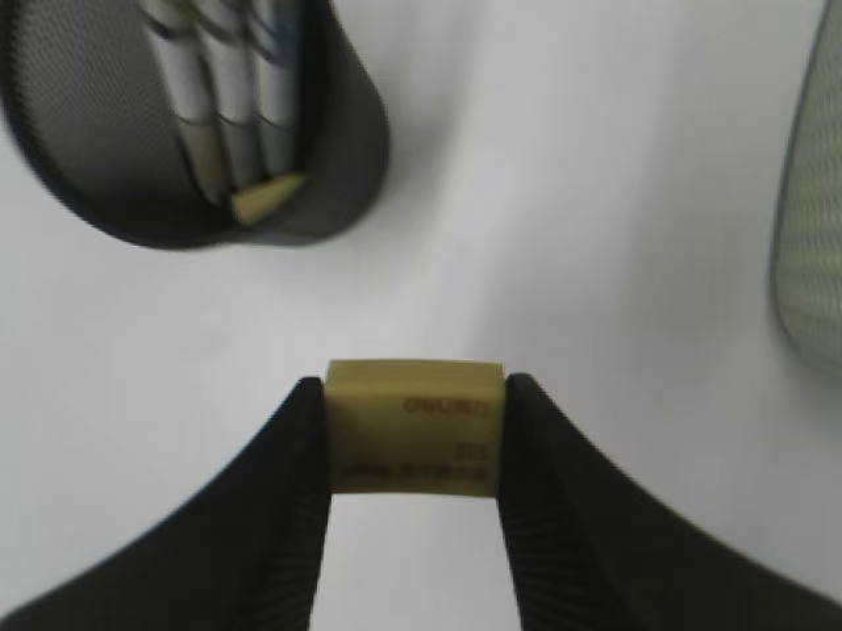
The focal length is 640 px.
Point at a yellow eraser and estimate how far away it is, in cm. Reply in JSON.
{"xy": [413, 426], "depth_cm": 10.8}
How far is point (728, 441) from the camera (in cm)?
24.0
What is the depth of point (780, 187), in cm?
23.0
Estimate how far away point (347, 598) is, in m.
0.254
